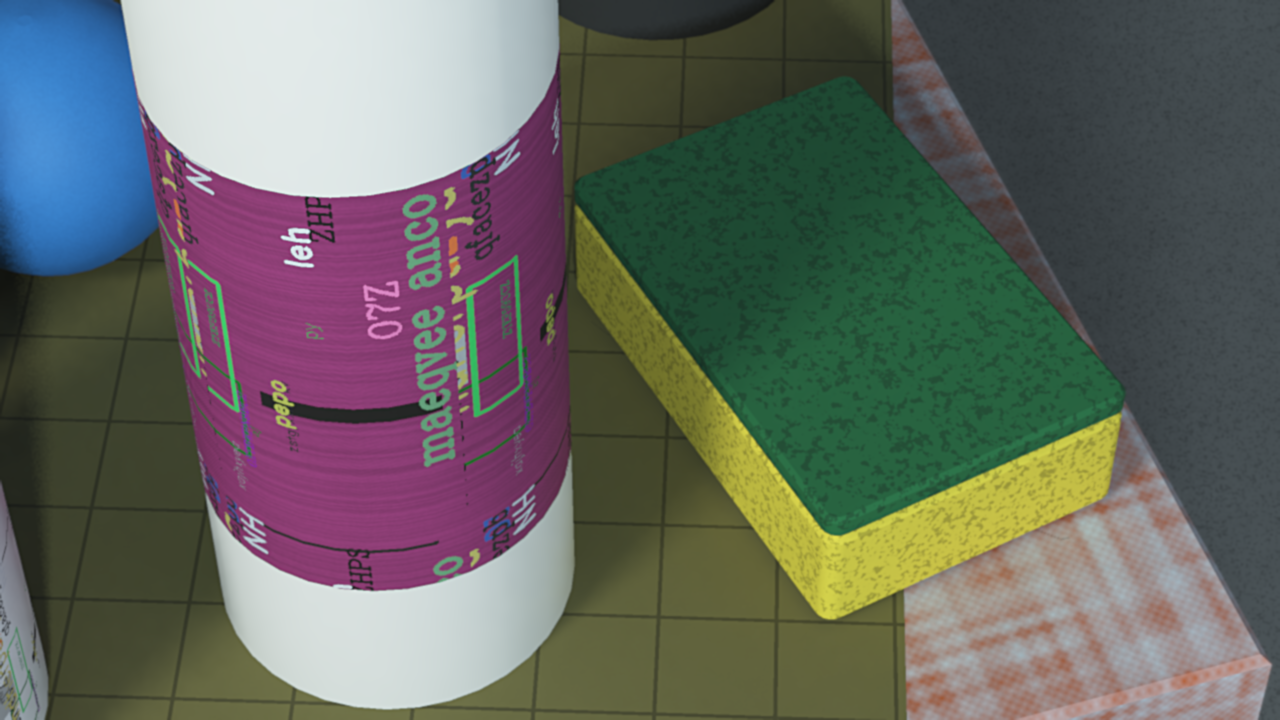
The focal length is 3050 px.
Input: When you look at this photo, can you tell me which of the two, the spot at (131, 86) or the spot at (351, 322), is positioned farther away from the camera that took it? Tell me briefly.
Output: Looks like the spot at (131, 86).
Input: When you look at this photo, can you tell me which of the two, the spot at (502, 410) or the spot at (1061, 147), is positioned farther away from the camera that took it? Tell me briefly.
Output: Looks like the spot at (1061, 147).
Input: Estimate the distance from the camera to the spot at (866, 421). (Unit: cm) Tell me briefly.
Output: Roughly 63.8 centimetres.
